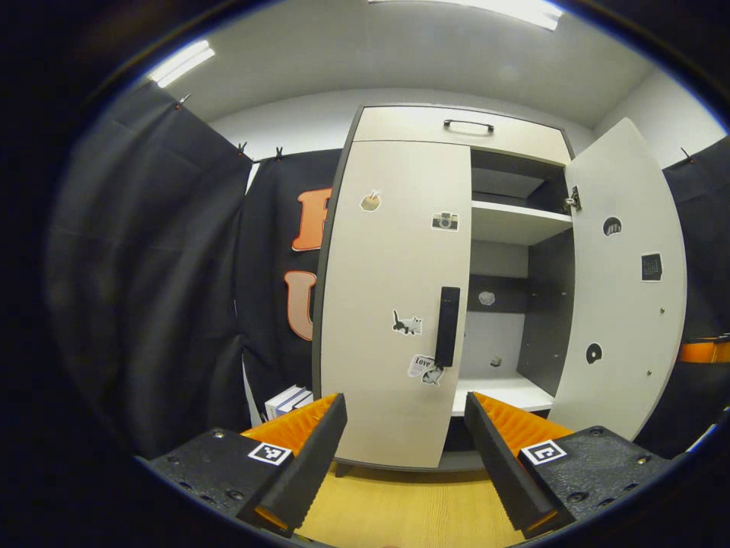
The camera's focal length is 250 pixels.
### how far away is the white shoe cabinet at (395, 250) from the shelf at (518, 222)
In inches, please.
11.2

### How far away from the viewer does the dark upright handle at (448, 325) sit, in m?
0.349

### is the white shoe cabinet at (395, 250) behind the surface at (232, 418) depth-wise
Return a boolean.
false

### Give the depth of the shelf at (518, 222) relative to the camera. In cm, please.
43.3

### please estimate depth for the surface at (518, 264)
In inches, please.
24.4

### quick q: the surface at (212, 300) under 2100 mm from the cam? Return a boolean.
true

